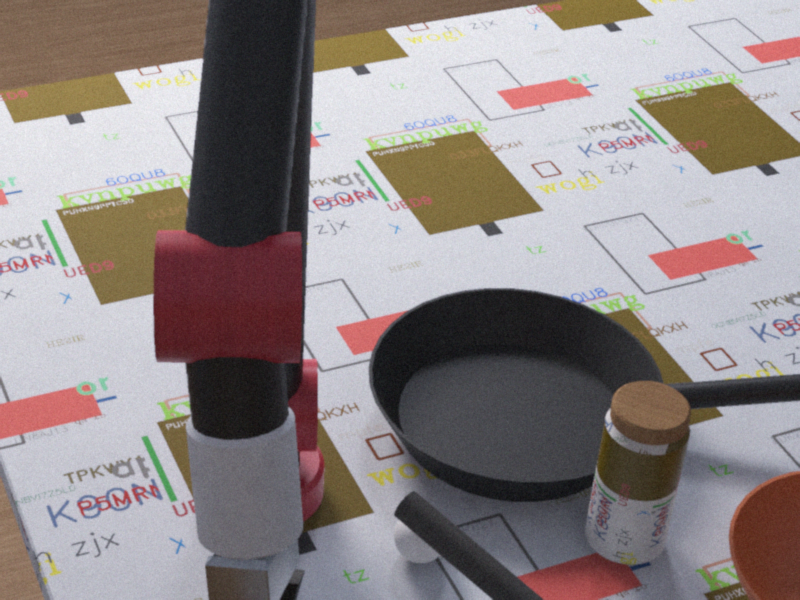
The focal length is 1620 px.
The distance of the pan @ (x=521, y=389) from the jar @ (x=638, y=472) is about 0.2 m.
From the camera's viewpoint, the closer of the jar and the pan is the jar.
